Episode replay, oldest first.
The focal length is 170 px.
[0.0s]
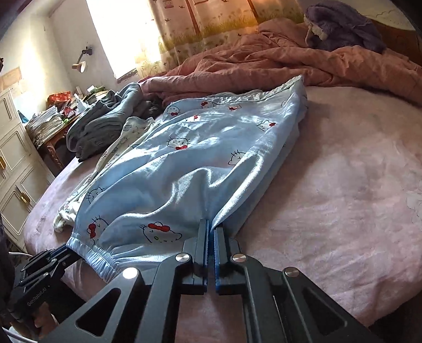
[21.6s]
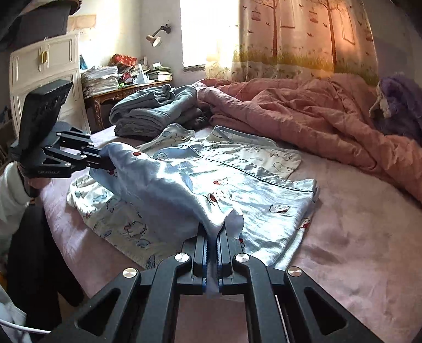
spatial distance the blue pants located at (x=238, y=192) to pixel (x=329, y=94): 77 cm
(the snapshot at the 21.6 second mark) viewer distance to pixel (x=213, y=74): 134 cm
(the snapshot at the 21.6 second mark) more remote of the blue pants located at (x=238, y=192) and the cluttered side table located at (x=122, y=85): The cluttered side table
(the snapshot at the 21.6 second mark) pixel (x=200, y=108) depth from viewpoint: 66 cm
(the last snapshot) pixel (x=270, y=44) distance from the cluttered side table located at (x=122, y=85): 130 cm
